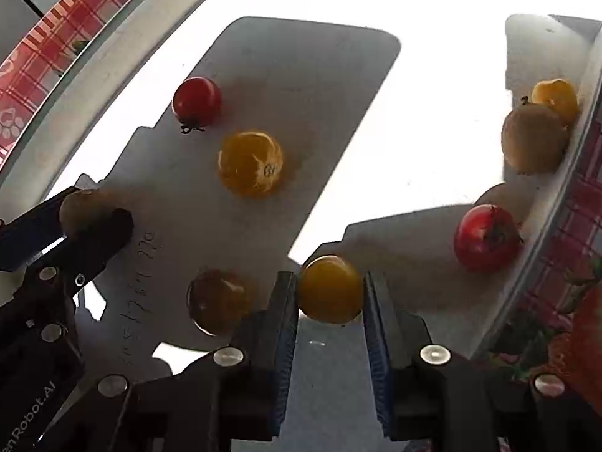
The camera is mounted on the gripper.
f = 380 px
The physical width of the yellow tomato @ (252, 157) comes out to 0.9 inches.
From where the picture was taken, the yellow tomato @ (252, 157) is about 5.1 inches away.
